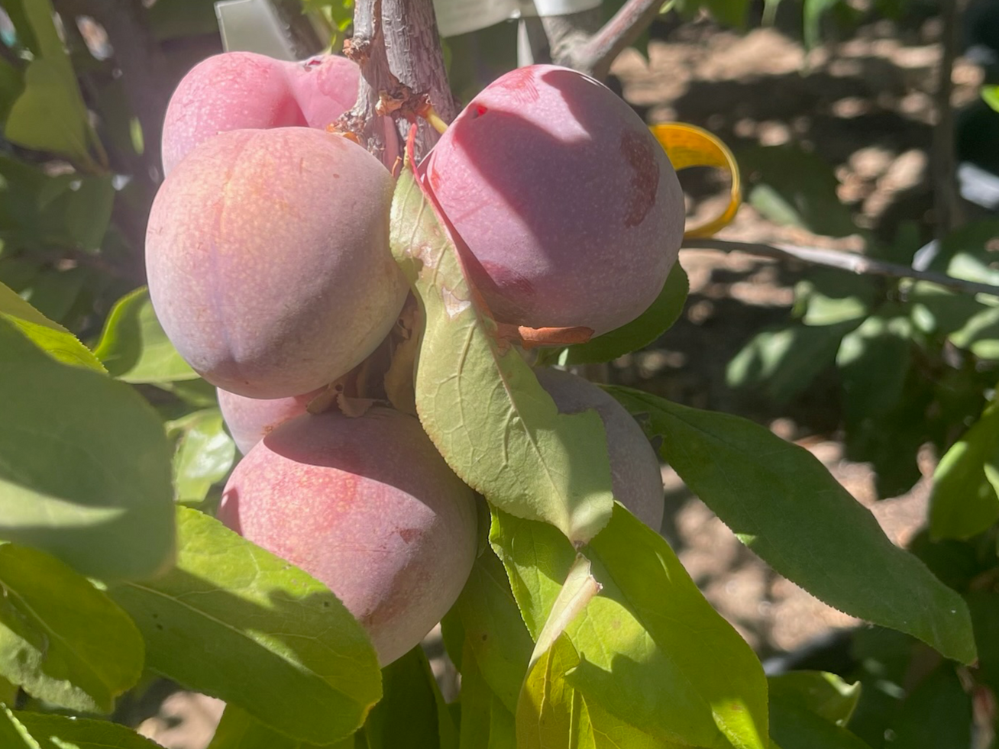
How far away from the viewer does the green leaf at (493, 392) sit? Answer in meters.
around 0.316 metres
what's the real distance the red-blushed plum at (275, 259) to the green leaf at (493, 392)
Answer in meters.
around 0.049 metres
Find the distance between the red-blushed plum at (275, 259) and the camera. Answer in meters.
around 0.315 metres
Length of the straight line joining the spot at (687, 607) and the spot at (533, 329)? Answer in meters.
around 0.065 metres
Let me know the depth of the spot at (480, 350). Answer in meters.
around 0.315 metres
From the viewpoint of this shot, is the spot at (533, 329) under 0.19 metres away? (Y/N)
N
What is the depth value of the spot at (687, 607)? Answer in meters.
around 0.337 metres
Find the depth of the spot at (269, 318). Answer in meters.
around 0.317 metres
